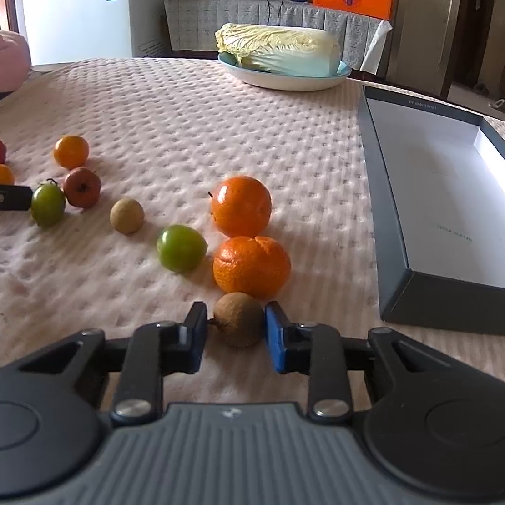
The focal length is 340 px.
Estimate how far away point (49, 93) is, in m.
0.449
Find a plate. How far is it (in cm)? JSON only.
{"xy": [251, 77], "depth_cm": 42.1}
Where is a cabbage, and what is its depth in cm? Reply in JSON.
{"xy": [279, 50], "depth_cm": 43.0}
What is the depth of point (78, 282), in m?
0.185
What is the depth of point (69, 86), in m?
0.472
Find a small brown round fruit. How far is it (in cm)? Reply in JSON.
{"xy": [236, 313], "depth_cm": 14.2}
